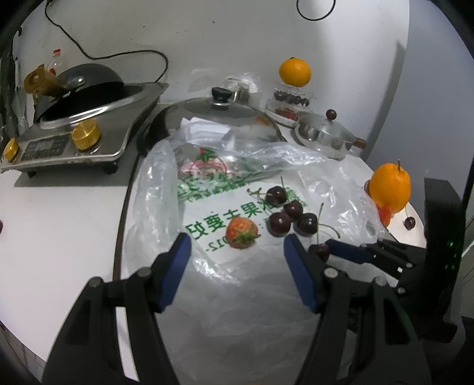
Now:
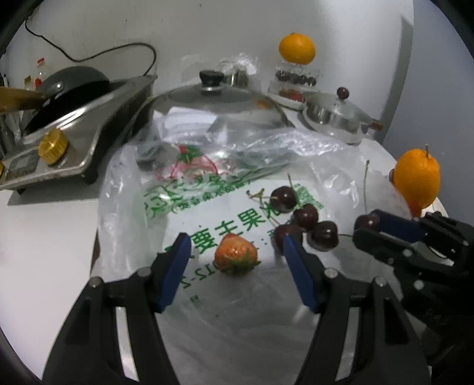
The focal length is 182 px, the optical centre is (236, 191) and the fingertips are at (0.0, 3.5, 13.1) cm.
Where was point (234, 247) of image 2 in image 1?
[242, 223]
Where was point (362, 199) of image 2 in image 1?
[338, 201]
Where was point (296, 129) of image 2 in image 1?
[289, 144]
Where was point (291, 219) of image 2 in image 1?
[281, 211]
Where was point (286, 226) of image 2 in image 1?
[278, 214]
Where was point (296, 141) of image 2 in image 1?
[288, 153]
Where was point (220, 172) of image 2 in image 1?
[228, 172]
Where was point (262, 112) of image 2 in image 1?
[260, 127]
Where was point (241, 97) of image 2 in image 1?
[246, 114]
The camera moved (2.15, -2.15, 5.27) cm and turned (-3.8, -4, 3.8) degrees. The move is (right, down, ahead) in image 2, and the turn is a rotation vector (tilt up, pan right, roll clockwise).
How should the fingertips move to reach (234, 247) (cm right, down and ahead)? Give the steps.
Match in image 1: (242, 223)
Lens distortion: small
Without the rotation = (242, 223) rotated by (3.8, 4, -3.8) degrees = (256, 210)
Parallax in y = 210 - 247 = -37 px
Pixels from centre = 210 - 191 = 19 px
Depth = (focal length * move down - pixels from centre * move ahead) / parallax = (182 * (-2.15) - 19 * 5.27) / (-37) = (-391.3 - 100.13) / (-37) = -491.43 / (-37) = 13.3 cm
Right of the camera ≈ -0.1 cm
Down from the camera ≈ 4.3 cm
From the fingertips = (right, down, depth) - fingertips = (-0.1, 4.3, 13.3) - (0.0, 3.5, 13.1) = (-0.1, 0.8, 0.2) cm
Between the fingers? yes
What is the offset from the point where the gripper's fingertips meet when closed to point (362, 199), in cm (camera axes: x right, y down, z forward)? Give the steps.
Match in image 1: (338, 201)
Lens distortion: too large to triangulate
Estimated depth ≈ 17.3 cm
Right of the camera ≈ 14.5 cm
Down from the camera ≈ 1.0 cm
From the fingertips = (right, down, depth) - fingertips = (14.5, 1.0, 17.3) - (0.0, 3.5, 13.1) = (14.5, -2.5, 4.2) cm
Between the fingers? no
